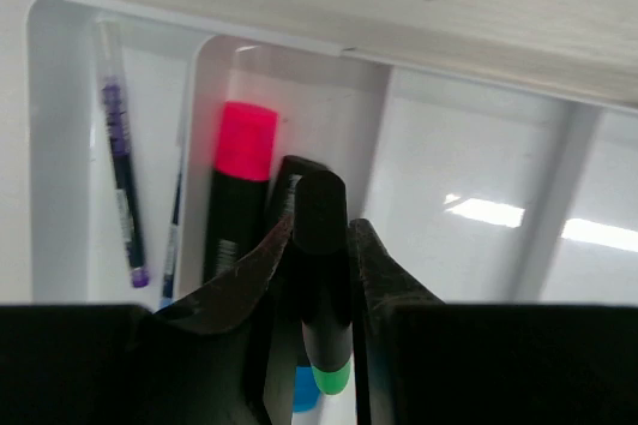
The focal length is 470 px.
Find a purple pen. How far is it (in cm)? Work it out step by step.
Pixel: (125, 171)
Edges: (103, 20), (135, 287)
Size in the image = √((135 − 103)² + (287 − 20)²) = 269 px
Actual size ≈ 14.2 cm
Distance from the camera = focal length × actual size / size in the image = 470 × 14.2 / 269 = 24.8 cm
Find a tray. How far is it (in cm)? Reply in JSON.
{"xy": [475, 159], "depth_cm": 21.7}
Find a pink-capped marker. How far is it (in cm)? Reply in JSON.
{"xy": [245, 141], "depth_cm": 21.7}
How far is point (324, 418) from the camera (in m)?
0.270
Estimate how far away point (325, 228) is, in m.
0.105
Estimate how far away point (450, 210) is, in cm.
22.6
